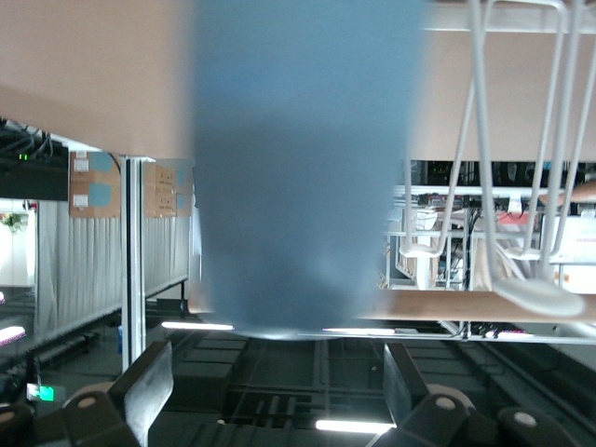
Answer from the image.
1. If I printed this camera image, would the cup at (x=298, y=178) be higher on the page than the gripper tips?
yes
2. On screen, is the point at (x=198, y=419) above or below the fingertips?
below
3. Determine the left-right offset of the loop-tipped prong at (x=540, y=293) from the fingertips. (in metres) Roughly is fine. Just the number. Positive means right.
0.09
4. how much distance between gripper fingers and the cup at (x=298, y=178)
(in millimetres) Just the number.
89
